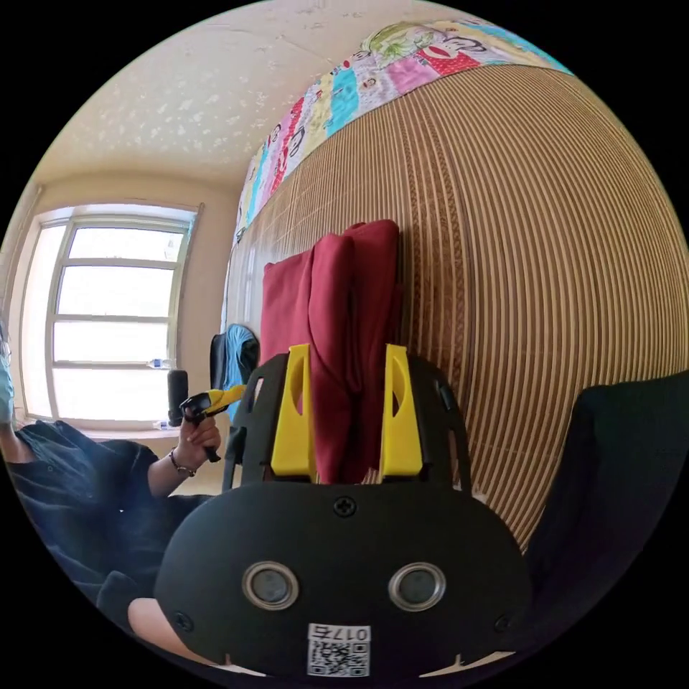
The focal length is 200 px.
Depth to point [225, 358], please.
723 mm
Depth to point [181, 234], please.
1185 mm
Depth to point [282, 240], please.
440 mm
